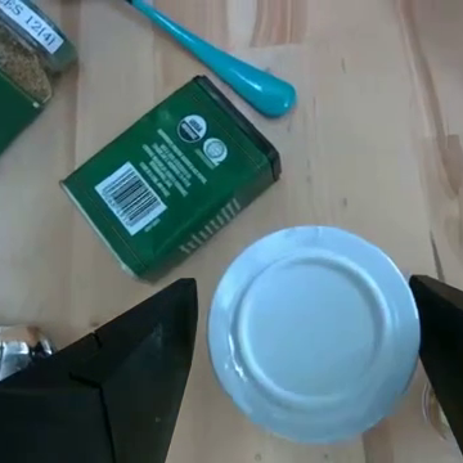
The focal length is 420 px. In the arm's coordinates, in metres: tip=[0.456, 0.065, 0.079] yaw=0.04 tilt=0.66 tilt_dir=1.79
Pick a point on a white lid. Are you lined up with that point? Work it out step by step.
White lid: at (311, 331)
Where the gripper would land if lowered straight down: (313, 300)
Gap right in the picture: about 0.000 m
Gap up in the picture: about -0.008 m
Picture right, in the arm's axes = (cos(yaw), sin(yaw)) = (cos(0.04), sin(0.04)) = (0.999, 0.040)
Picture up, in the arm's axes = (-sin(yaw), cos(yaw)) = (-0.040, 0.999)
Move = gap right * picture right + gap up * picture up = 0.000 * (0.999, 0.040) + (-0.008) * (-0.040, 0.999) = (0.000, -0.008) m
Goal = tip + move = (0.456, 0.065) + (0.000, -0.008) = (0.456, 0.057) m
Distance to move = sqrt(0.000^2 + (-0.008)^2) = 0.008 m
Lined up (within 0.02 m)? 0.008 < 0.02, so yes
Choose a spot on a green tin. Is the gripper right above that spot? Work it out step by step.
Green tin: at (171, 174)
Where the gripper would land if lowered straight down: (313, 300)
Gap right in the picture: about -0.062 m
Gap up in the picture: about 0.062 m
Picture right, in the arm's axes = (cos(yaw), sin(yaw)) = (cos(0.04), sin(0.04)) = (0.999, 0.040)
Picture up, in the arm's axes = (-sin(yaw), cos(yaw)) = (-0.040, 0.999)
Move = gap right * picture right + gap up * picture up = -0.062 * (0.999, 0.040) + 0.062 * (-0.040, 0.999) = (-0.064, 0.059) m
Goal = tip + move = (0.456, 0.065) + (-0.064, 0.059) = (0.392, 0.124) m
Distance to move = sqrt((-0.064)^2 + 0.059^2) = 0.087 m
Lined up (within 0.02 m)? 0.087 >= 0.02, so no
